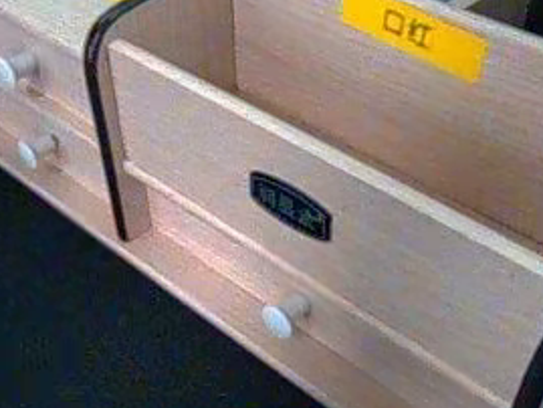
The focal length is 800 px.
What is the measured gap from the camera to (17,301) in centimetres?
29.1

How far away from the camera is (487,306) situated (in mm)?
193

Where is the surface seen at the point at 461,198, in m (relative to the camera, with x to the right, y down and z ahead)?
(0.060, -0.001, 0.262)

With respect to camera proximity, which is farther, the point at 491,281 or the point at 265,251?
the point at 265,251

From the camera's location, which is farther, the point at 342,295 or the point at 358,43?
the point at 358,43

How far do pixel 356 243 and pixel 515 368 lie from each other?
2.03 inches

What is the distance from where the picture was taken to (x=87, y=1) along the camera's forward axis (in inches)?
11.41

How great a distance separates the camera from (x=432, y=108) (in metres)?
0.251

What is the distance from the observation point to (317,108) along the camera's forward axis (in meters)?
0.287

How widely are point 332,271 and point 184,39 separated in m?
0.102

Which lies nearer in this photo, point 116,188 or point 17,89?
point 116,188

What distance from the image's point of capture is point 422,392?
236 mm

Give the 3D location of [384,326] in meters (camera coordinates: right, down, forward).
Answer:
(0.032, 0.035, 0.226)

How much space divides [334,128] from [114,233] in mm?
93

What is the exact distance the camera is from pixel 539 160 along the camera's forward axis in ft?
0.767

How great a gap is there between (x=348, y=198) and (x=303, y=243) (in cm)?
2.9

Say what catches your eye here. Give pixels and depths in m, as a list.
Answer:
- box [378,124]: 0.271 m

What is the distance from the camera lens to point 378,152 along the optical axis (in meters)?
0.277
